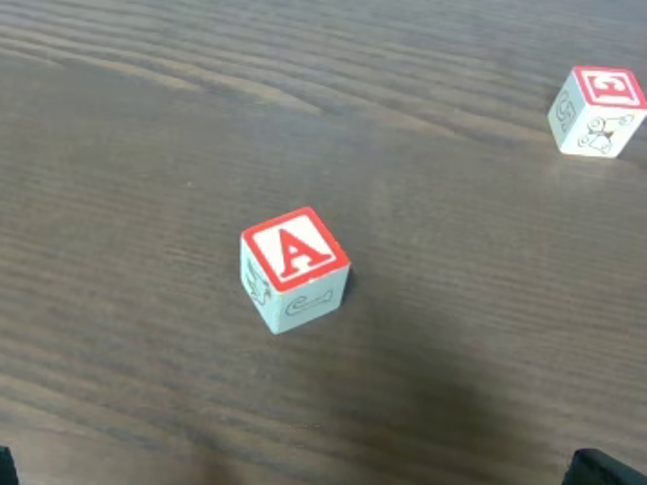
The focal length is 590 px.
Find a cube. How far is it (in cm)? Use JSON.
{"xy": [293, 260], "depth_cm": 20.6}
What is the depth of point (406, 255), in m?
0.249
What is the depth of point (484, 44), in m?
0.339
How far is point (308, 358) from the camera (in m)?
0.220
